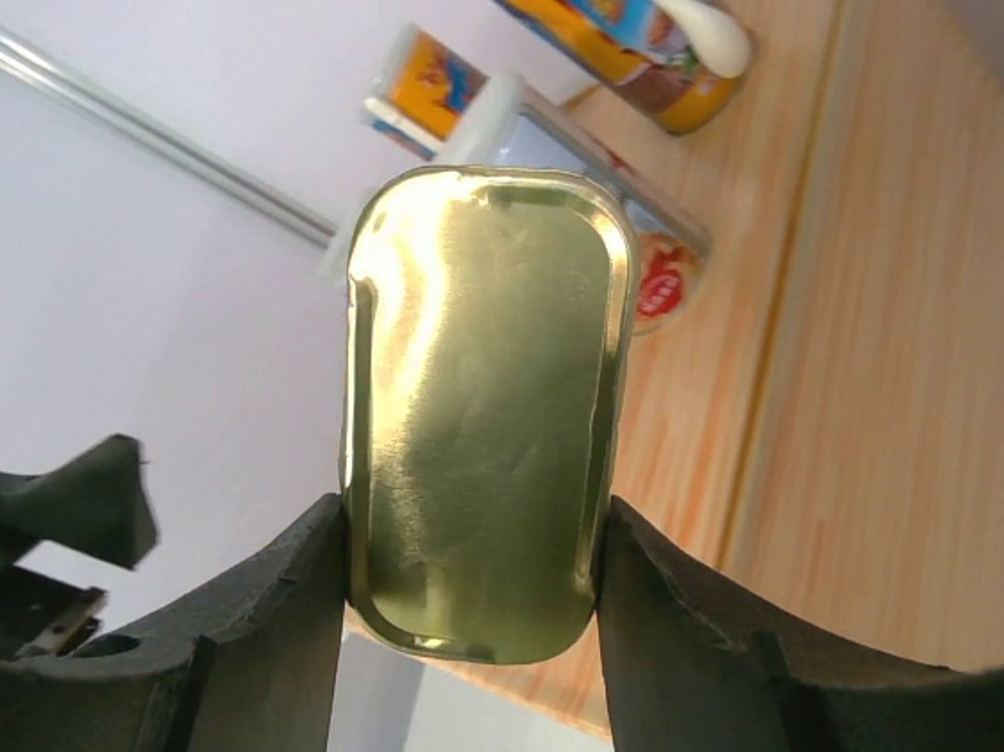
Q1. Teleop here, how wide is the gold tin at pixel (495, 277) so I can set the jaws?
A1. 4.7 cm

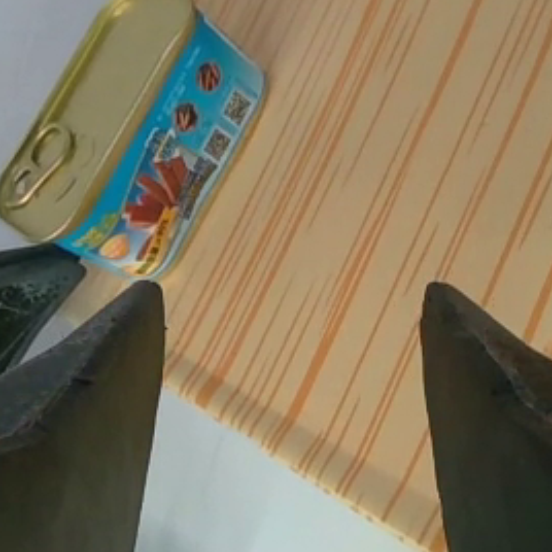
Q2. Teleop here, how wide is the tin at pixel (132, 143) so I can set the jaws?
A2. 7.1 cm

